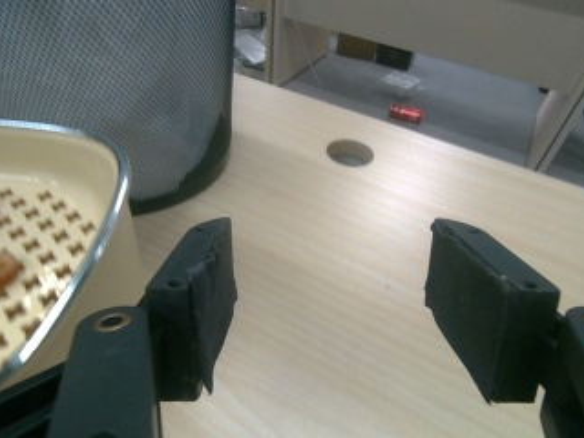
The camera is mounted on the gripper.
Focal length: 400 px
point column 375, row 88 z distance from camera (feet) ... 6
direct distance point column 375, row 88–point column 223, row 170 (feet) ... 6
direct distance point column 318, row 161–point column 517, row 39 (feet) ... 4
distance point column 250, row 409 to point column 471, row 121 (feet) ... 6
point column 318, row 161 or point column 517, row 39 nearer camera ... point column 318, row 161
